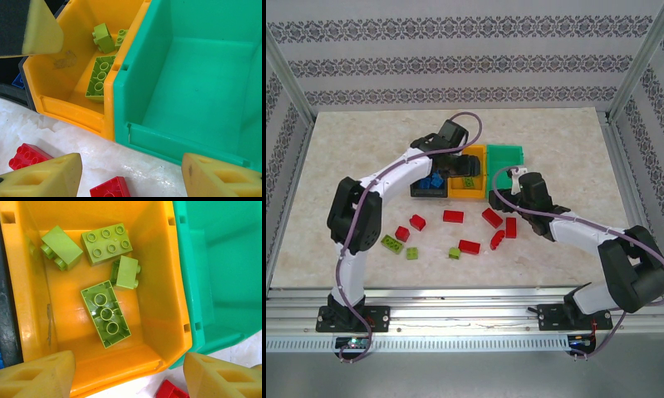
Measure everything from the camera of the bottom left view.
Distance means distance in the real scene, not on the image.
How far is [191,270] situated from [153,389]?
0.16m

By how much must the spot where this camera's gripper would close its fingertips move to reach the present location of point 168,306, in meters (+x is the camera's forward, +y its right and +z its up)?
(0.049, 0.035, 0.029)

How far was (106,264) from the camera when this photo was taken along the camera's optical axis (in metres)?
0.19

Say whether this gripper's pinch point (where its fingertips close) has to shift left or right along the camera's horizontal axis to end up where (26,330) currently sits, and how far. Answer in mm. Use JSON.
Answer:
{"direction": "left", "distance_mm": 61}

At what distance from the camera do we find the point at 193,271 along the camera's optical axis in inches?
5.31

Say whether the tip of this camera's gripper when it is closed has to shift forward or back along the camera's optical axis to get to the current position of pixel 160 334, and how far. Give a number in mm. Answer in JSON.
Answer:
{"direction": "forward", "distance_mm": 69}

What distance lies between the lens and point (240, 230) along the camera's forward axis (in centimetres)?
19.0

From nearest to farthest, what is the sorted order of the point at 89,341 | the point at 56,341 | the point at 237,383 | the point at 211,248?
the point at 237,383 < the point at 56,341 < the point at 89,341 < the point at 211,248

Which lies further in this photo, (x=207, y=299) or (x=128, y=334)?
(x=207, y=299)

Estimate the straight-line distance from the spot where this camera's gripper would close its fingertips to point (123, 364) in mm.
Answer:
72

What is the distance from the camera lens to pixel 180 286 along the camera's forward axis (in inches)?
5.22

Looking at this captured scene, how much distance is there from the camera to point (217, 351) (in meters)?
0.25

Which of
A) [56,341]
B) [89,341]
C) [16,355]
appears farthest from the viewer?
[89,341]

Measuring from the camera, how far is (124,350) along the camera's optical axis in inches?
7.52

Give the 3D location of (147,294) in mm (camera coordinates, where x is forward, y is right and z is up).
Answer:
(175, 21, 7)

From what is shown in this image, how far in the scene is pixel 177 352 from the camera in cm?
14.3

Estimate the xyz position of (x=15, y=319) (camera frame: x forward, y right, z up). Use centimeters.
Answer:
(9.4, -6.6, -1.1)

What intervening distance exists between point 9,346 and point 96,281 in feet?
0.36

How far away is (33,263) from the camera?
109 mm

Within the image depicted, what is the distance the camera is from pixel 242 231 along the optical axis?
189 millimetres

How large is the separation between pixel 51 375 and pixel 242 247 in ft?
0.76

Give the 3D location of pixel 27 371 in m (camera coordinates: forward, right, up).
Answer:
(0.071, -0.045, -0.031)

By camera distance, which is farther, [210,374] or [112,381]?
[112,381]

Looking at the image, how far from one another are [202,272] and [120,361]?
173 millimetres

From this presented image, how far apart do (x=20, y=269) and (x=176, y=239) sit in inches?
4.50

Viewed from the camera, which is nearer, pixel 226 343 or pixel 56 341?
pixel 56 341

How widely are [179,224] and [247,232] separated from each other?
0.364 feet
